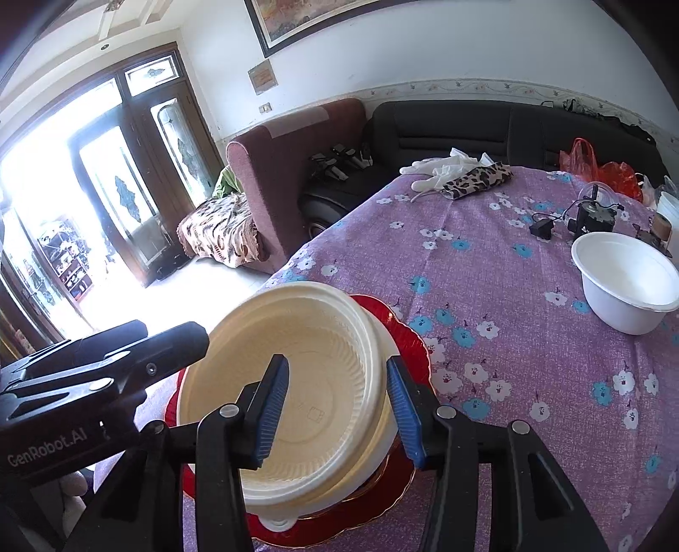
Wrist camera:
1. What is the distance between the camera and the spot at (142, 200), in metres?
2.156 metres
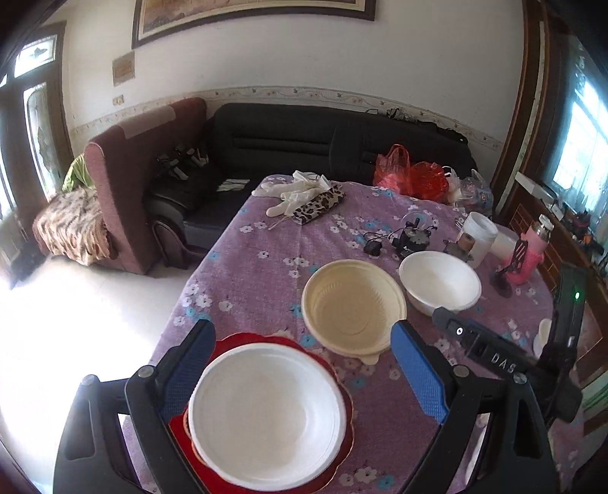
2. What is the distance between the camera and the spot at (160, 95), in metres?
1.325 metres
